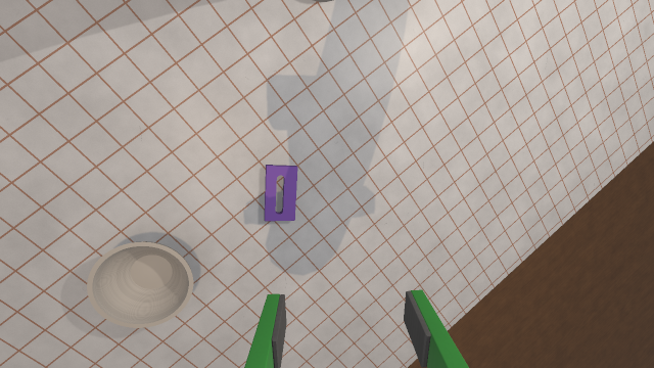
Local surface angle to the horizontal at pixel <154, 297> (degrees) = 44
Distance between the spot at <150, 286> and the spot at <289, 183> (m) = 0.194
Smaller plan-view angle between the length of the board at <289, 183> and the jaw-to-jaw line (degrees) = 85
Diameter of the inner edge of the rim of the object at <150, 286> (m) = 0.086
